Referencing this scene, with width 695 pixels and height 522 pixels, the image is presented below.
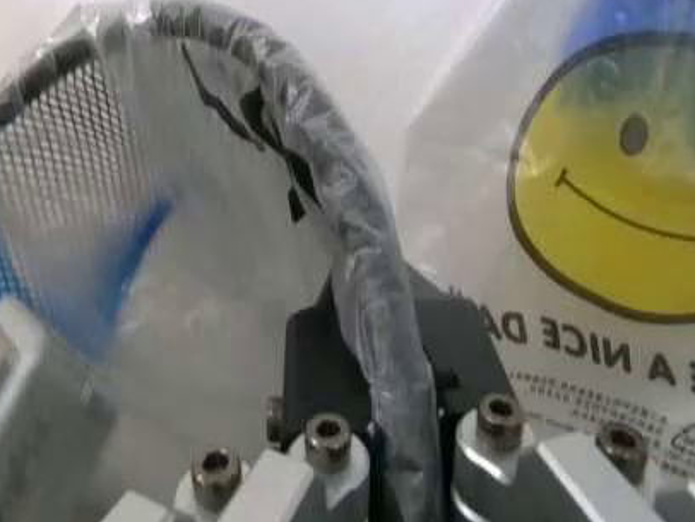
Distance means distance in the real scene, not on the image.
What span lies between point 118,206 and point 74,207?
1.7 centimetres

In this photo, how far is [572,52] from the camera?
1.026 ft

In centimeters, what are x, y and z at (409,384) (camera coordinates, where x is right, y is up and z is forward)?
(1.0, -1.6, 9.5)

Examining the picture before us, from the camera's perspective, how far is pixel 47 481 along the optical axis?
0.399 feet

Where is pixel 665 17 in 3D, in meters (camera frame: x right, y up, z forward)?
(0.158, 0.091, 0.291)

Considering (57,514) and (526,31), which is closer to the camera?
(57,514)

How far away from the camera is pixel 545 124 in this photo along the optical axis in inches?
12.75

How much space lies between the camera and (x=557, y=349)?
1.145 ft

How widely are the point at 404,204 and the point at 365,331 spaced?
29.4 cm

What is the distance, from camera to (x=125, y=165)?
0.177 meters

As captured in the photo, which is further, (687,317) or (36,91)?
(687,317)

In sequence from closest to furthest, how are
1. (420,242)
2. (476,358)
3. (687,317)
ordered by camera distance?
(476,358) < (687,317) < (420,242)

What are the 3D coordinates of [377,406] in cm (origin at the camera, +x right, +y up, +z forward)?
(0.5, -1.9, 9.6)

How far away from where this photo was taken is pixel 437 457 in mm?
95

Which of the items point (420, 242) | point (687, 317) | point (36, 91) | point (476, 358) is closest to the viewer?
point (476, 358)

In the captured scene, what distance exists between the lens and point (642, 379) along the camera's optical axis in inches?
13.43

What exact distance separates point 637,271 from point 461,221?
0.101m

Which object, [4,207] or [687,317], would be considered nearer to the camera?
[4,207]

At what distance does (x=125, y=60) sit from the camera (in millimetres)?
159

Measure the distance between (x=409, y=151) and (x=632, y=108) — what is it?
13.4cm

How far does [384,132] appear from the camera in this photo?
0.390 m

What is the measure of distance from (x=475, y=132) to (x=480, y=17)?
0.052m

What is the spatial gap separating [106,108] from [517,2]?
0.248 meters
